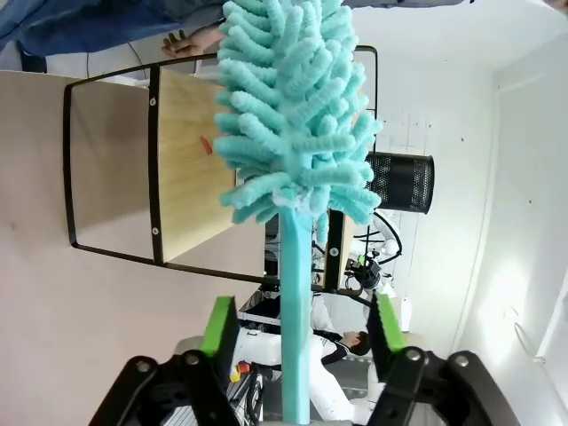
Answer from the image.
The picture puts the spot at pixel (360, 414) at a depth of 0.929m.
From the lens, the spot at pixel (477, 252) is about 3.195m away.
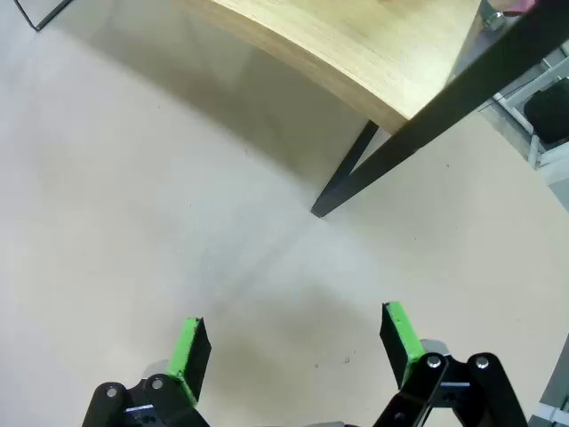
The picture puts the spot at pixel (96, 179) at a depth of 0.241m.
From the lens, the spot at pixel (64, 210) is about 0.233m away.
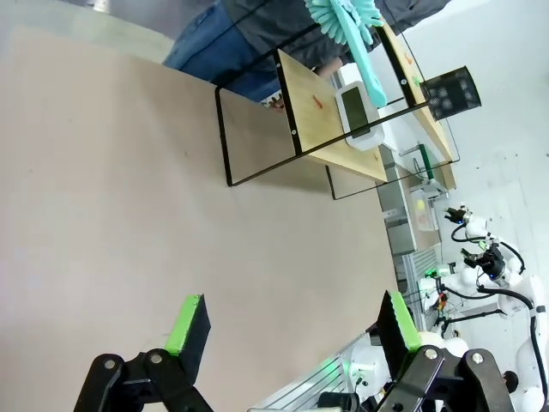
The picture puts the spot at pixel (226, 229) at a depth of 0.520m.
From the lens, the spot at pixel (306, 106) is about 0.504m away.
